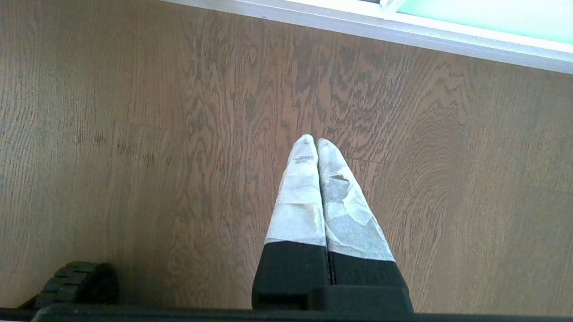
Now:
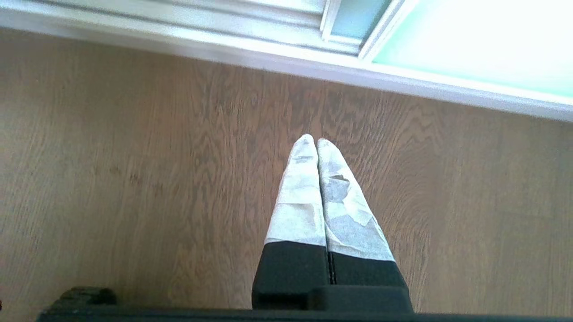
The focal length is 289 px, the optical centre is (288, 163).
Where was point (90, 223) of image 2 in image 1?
[80, 195]
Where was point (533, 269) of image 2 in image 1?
[551, 245]
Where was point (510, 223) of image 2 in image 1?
[535, 198]
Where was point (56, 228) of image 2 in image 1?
[44, 200]
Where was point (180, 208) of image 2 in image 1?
[174, 180]
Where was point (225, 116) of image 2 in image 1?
[220, 76]
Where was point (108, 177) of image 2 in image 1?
[93, 146]
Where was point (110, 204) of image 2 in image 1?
[99, 175]
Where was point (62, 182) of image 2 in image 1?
[44, 152]
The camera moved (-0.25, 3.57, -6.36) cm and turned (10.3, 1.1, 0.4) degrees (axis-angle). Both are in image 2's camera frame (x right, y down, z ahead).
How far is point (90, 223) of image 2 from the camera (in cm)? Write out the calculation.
In image 1: (80, 195)
Lens distortion: small
Without the rotation = (80, 195) rotated by (-10.3, -1.1, -0.4) degrees = (64, 252)
Shift in y = 252 - 223 = 29 px
Pixels from centre = 252 - 163 = 89 px
Depth = (focal length * move down - pixels from centre * move ahead) / shift = (289 * 3.57 - 89 * (-6.36)) / 29 = (1031.73 - (-566.04)) / 29 = 1597.77 / 29 = 55.1 cm
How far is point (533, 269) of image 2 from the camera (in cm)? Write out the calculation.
In image 1: (551, 245)
Lens distortion: small
Without the rotation = (551, 245) rotated by (-10.3, -1.1, -0.4) degrees = (560, 301)
Shift in y = 301 - 269 = 32 px
Pixels from centre = 301 - 163 = 138 px
Depth = (focal length * move down - pixels from centre * move ahead) / shift = (289 * 3.57 - 138 * (-6.36)) / 32 = (1031.73 - (-877.68)) / 32 = 1909.41 / 32 = 59.7 cm
